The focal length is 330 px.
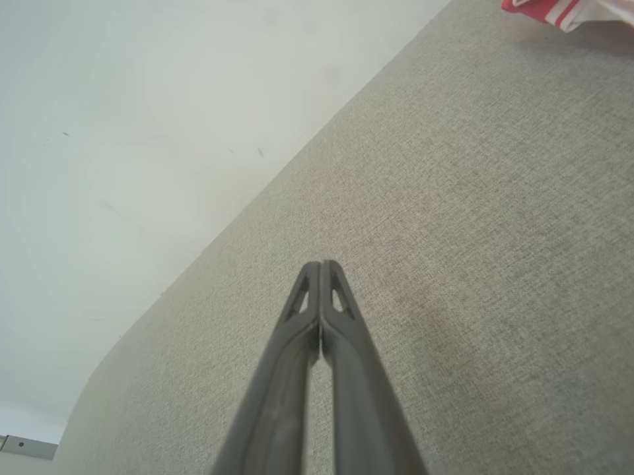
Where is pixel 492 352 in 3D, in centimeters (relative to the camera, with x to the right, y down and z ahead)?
(7.0, 4.6, 12.2)

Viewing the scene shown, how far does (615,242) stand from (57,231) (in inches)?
32.23

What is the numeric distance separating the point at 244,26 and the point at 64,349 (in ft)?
2.751

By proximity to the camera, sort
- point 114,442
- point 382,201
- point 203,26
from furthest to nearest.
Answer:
point 203,26
point 114,442
point 382,201

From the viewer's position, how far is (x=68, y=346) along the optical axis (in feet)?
2.599

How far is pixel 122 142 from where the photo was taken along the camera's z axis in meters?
0.578

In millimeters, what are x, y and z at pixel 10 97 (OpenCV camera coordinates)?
(-475, -217, 519)

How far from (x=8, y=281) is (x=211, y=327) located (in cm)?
68.6

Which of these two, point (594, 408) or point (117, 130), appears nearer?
point (594, 408)

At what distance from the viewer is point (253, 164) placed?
622mm

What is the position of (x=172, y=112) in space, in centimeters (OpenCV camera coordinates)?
(-23.8, -20.6, 56.1)

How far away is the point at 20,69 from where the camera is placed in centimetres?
50.2

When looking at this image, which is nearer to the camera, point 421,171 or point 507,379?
point 507,379

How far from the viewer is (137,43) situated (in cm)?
50.5

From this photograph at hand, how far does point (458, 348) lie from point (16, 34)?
685 mm

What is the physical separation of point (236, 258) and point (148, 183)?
1.241 feet

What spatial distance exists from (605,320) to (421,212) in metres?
0.103

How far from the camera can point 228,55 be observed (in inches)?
20.71

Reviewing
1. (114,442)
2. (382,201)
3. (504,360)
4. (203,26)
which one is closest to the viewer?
(504,360)

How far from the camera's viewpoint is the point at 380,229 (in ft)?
0.673

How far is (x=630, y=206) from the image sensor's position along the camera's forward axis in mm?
115

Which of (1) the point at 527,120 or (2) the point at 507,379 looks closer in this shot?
(2) the point at 507,379

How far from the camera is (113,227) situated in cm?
65.8
